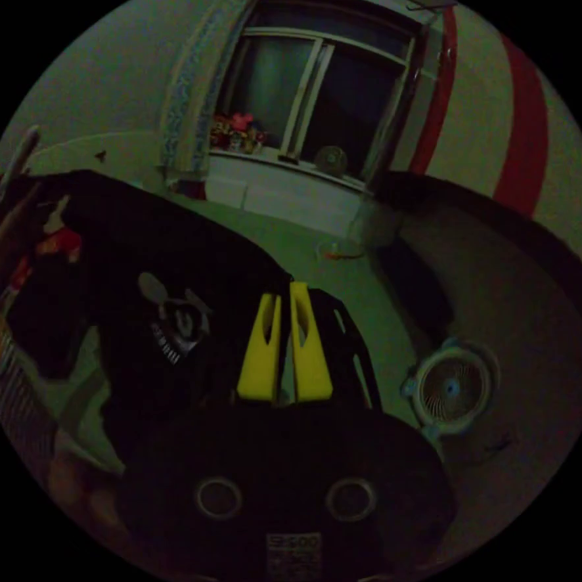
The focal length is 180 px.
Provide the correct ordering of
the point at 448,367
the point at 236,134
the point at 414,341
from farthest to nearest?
the point at 236,134
the point at 414,341
the point at 448,367

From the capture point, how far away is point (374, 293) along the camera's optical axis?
3.304 feet

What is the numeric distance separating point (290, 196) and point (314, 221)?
1.051 feet

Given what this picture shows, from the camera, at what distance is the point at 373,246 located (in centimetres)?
157.4

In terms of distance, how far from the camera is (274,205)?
1557mm

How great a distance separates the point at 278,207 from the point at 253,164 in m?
0.44

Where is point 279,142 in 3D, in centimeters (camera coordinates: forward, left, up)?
(141.0, 10.9, 139.2)

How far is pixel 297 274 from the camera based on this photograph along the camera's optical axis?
930 millimetres

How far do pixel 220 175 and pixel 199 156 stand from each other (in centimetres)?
26.1

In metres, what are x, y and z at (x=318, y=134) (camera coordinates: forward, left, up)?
(1.355, -0.256, 1.468)

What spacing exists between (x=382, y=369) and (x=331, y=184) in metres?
1.45

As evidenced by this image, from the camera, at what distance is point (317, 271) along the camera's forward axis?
39.94 inches

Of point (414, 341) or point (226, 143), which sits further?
point (226, 143)

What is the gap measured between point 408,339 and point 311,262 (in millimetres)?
681

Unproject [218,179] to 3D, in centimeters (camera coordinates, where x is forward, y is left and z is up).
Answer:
(142.9, 66.2, 101.0)

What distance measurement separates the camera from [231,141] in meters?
1.31

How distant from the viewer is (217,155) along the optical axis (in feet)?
4.26

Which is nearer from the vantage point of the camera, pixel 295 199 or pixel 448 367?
pixel 448 367

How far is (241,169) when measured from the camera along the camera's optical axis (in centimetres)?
137.7

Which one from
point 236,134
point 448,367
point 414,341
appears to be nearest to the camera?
point 448,367

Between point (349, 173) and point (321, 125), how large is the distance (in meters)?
0.55

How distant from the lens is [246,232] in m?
1.18
